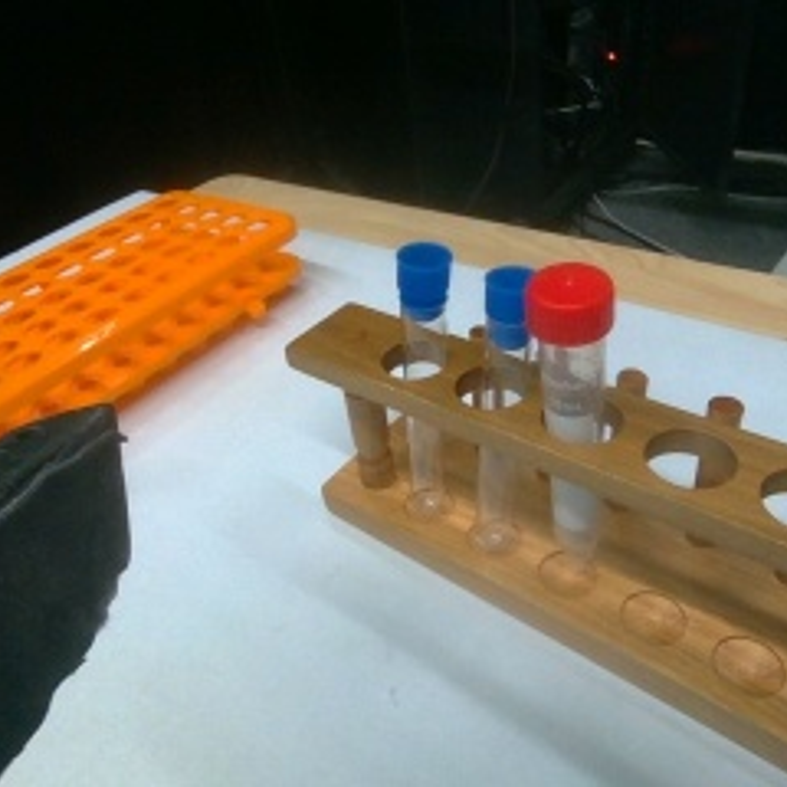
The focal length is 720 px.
I need the width of the red cap at x=572, y=293.
Answer: 1.8 cm.
distance from camera to the wooden rack at x=706, y=614?
Answer: 22.4 cm.
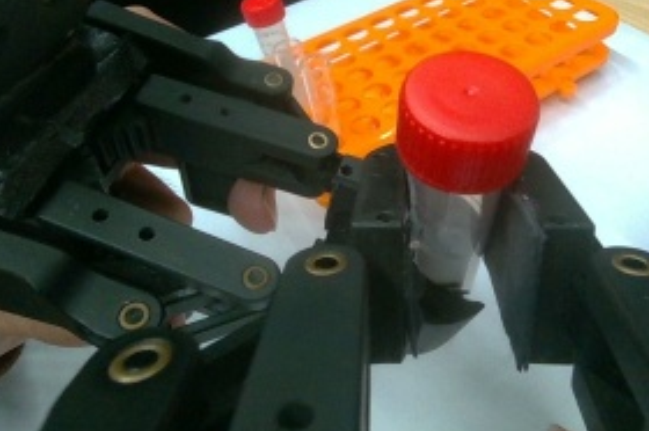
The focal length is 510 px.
distance from camera to the red cap at x=467, y=107?
Answer: 6.3 cm.
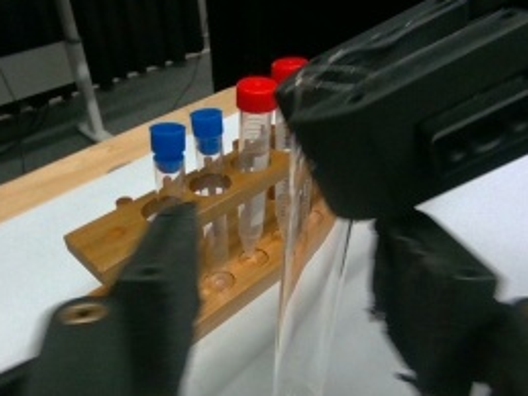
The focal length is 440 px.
distance from camera to the blue cap at x=166, y=131?
Answer: 19.7 cm.
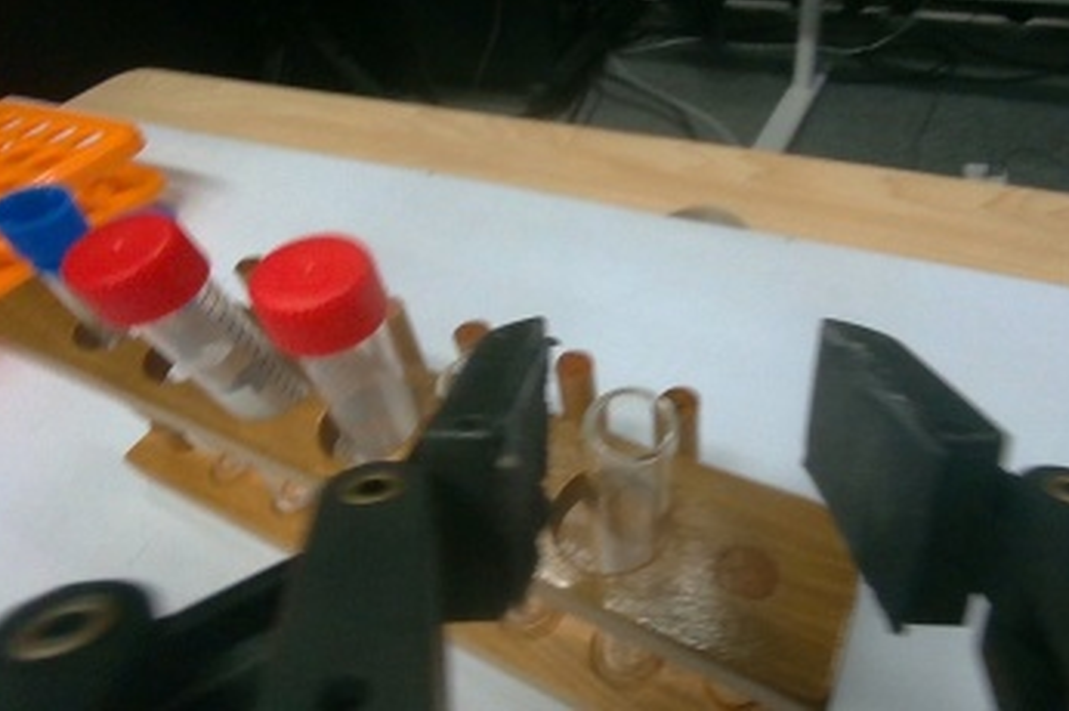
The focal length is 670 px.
distance from camera to the blue cap at x=38, y=221?
Answer: 14.6 cm.
